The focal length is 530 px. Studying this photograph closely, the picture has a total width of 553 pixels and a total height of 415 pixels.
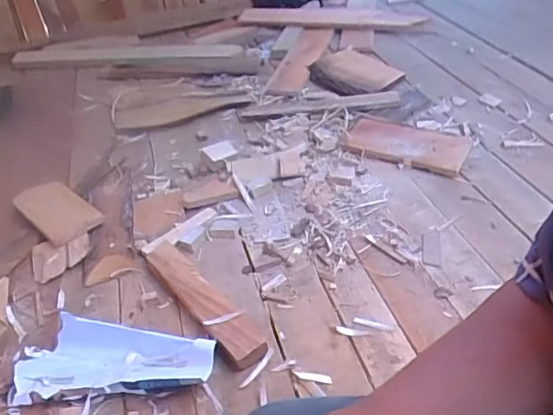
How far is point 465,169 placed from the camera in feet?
3.379

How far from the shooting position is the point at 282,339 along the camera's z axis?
0.744 meters

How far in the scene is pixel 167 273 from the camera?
83.6 cm

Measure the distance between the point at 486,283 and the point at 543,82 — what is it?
809 mm

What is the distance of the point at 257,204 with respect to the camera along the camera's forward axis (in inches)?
39.05

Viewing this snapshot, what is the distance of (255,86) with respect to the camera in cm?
144.9

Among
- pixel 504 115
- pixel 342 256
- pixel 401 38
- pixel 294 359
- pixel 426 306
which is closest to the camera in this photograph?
pixel 294 359

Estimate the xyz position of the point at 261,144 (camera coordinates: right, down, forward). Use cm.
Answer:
(-3.2, -13.8, 116.6)

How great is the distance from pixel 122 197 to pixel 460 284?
63.9 cm

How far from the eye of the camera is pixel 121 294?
0.841 meters

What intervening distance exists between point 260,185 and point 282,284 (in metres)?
0.267

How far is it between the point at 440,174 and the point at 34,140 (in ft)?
3.250

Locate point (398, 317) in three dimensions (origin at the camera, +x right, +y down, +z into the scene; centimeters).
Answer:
(17.3, 15.7, 76.1)

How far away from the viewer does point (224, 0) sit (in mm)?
2052

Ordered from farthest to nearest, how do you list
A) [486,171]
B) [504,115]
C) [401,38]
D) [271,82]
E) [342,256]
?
[401,38]
[271,82]
[504,115]
[486,171]
[342,256]

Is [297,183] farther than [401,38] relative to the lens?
No

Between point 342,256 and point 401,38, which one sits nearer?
point 342,256

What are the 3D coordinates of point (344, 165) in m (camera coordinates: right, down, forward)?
(0.134, -0.083, 1.057)

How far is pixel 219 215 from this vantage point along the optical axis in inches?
37.80

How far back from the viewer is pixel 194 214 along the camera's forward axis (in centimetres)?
97.6

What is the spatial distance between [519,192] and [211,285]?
578 mm

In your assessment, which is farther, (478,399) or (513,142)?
(513,142)

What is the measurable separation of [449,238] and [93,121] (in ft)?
3.006
